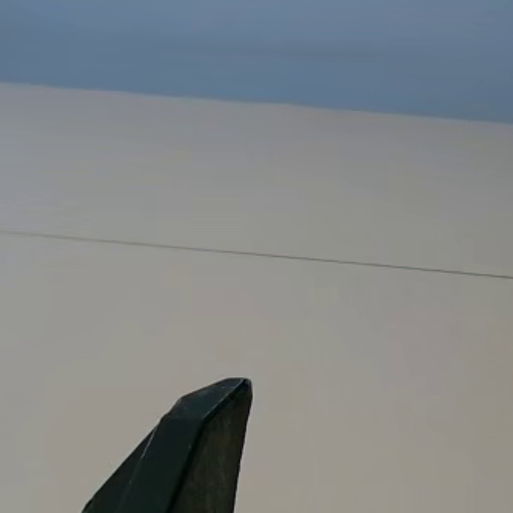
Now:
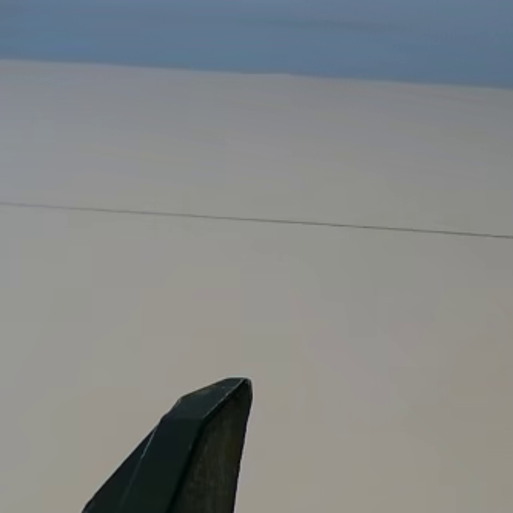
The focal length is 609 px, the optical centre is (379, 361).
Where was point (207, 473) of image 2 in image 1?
on the gripper
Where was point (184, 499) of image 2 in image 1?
on the gripper
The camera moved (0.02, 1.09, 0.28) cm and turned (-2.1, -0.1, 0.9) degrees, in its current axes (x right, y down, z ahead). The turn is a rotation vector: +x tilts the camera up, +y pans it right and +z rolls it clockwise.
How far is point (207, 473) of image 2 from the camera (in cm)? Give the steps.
Match in image 1: it moves with the camera, so can't triangulate
Depth ~ 9.6 cm
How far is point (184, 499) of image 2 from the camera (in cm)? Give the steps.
Match in image 1: it moves with the camera, so can't triangulate
Depth ~ 8.5 cm
